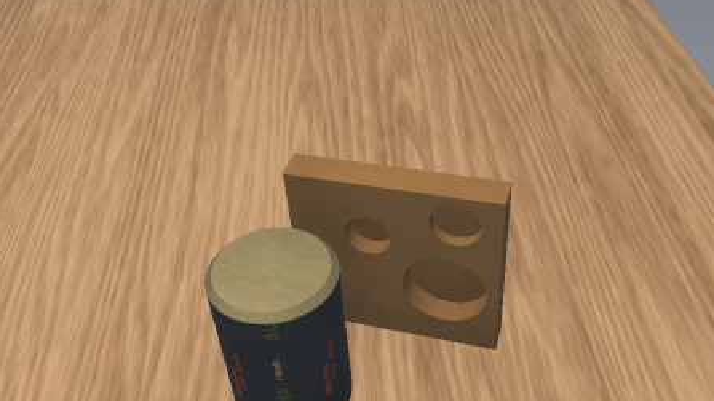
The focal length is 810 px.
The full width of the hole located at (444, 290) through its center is 0.05 metres.
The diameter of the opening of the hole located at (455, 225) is 0.03 metres.
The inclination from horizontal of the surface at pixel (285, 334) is 90°.
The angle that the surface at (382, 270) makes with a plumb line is 0°.
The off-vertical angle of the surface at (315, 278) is 89°.
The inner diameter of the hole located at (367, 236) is 0.03 metres.
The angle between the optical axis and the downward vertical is 51°.
